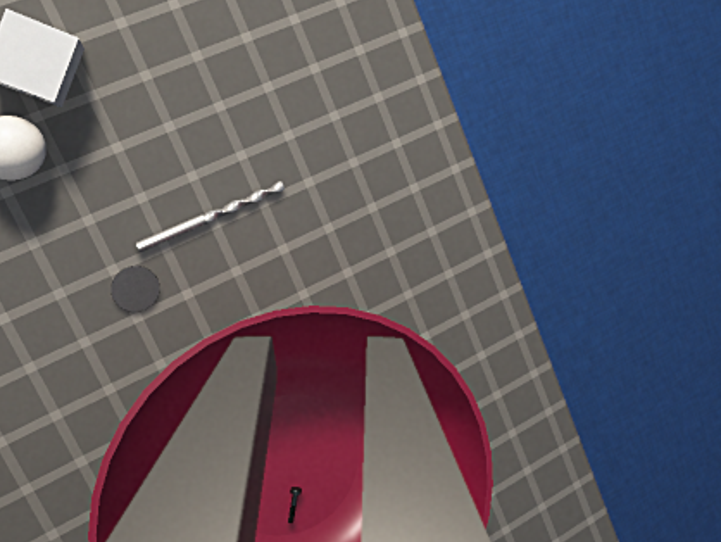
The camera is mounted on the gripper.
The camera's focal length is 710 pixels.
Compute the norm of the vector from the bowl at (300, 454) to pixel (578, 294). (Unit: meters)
about 0.89 meters
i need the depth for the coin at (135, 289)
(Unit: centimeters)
about 33 centimeters
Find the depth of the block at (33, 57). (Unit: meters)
about 0.28 meters
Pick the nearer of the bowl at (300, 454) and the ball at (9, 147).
the ball
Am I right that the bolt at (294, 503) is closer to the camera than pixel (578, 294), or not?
yep
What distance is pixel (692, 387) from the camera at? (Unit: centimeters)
about 125 centimeters
